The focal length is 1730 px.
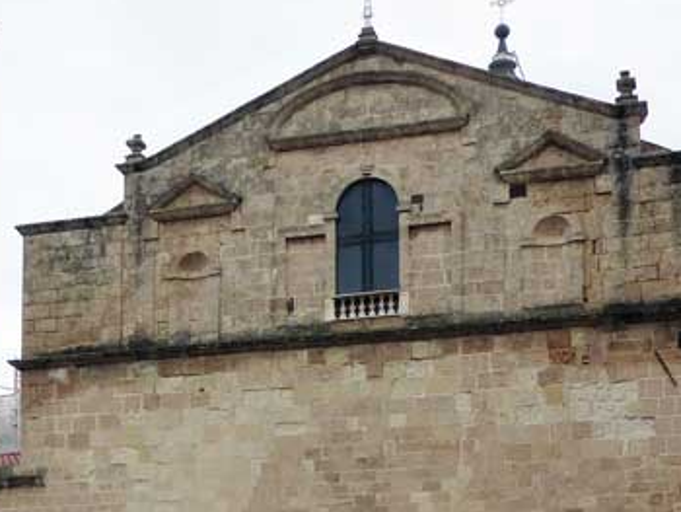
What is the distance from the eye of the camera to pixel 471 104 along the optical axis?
30.1 m

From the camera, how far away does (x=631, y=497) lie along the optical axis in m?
27.7

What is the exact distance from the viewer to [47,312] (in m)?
31.6

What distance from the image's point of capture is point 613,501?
2774cm

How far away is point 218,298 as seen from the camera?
30.7 meters

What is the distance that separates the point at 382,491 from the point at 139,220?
6807mm

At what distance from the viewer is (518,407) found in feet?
93.5

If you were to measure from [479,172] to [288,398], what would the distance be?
5.01 metres

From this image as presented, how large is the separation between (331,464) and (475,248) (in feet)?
14.3

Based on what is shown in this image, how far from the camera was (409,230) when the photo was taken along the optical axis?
29.8 meters

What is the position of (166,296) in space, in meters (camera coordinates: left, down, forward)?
(3.12, 0.73, 31.01)

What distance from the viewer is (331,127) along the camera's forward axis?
30.7 meters

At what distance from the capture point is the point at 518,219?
96.1 ft

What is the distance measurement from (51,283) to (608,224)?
1012 cm

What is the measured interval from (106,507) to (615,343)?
9261mm

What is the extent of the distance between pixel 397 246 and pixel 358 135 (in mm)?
2084

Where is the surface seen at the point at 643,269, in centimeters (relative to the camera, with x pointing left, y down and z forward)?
(-486, 23, 2850)

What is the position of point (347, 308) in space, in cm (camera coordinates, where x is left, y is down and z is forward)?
(-11, 91, 2994)
